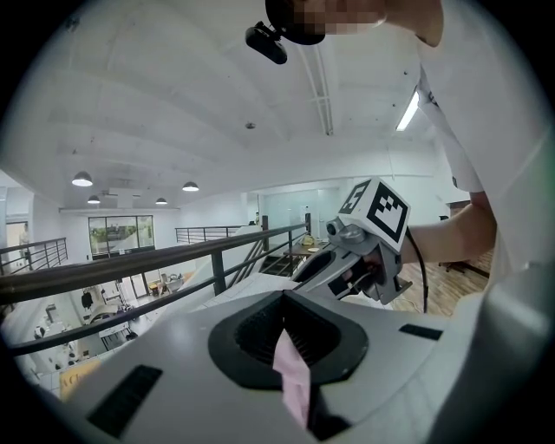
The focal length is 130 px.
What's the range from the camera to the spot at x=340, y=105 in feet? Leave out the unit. 5.6
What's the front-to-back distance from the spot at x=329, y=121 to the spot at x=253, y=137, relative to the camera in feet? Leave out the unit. 1.7
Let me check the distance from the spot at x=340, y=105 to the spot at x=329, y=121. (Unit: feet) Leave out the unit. 1.3
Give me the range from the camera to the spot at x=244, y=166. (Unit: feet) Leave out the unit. 10.2
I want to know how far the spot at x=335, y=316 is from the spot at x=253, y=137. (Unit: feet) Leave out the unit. 10.7
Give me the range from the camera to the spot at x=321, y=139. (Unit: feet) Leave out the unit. 8.3
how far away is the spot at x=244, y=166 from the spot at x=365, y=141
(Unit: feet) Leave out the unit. 9.5
